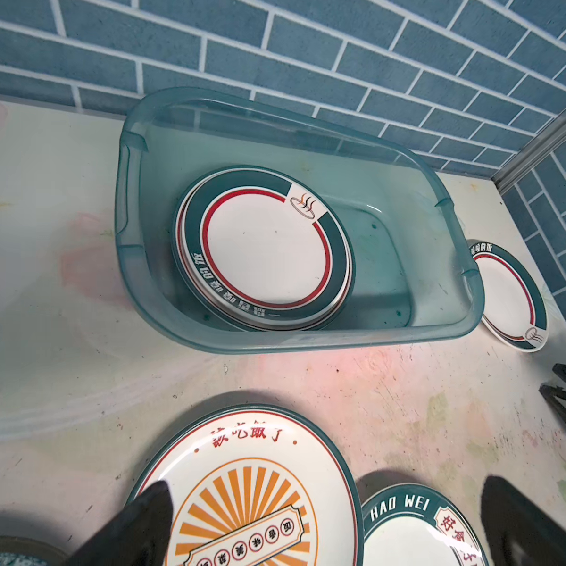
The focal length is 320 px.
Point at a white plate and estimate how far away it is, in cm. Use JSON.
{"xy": [254, 472], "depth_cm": 27.2}
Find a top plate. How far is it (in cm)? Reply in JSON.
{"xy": [515, 319], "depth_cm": 51.9}
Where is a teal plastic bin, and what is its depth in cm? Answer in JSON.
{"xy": [395, 217], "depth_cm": 48.6}
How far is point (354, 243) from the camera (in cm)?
43.2
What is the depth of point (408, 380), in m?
0.381
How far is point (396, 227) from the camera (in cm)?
47.9
